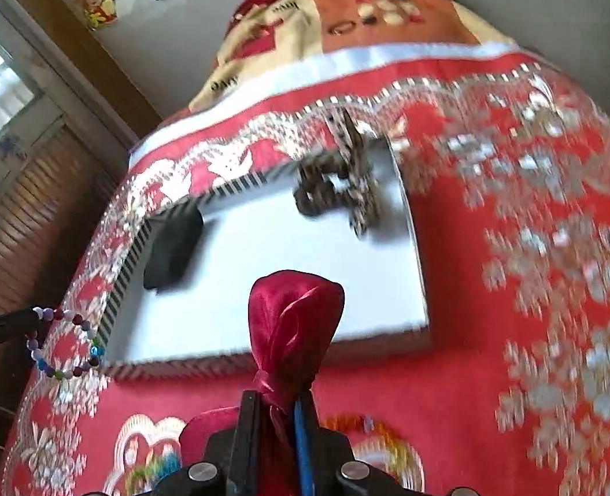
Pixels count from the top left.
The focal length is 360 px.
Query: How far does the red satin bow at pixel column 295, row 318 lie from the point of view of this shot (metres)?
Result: 0.114 m.
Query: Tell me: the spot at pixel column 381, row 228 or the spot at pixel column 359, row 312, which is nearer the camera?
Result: The spot at pixel column 359, row 312.
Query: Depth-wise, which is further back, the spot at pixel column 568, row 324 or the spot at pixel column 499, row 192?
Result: The spot at pixel column 499, row 192.
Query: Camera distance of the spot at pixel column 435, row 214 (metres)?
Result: 0.309 m.
